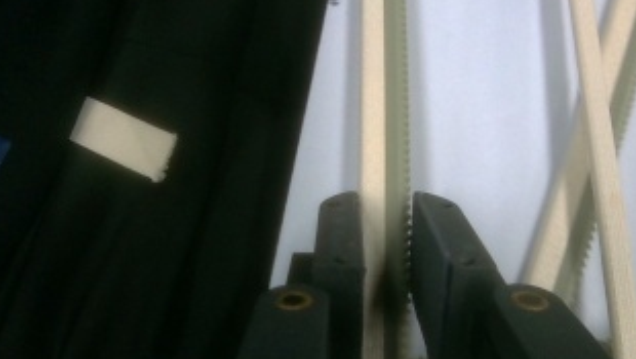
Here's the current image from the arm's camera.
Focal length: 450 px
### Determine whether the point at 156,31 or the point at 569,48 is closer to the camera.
The point at 569,48.

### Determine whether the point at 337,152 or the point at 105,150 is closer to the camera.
The point at 337,152.

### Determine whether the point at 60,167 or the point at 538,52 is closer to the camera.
The point at 538,52.

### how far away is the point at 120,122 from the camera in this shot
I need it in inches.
8.2 in.

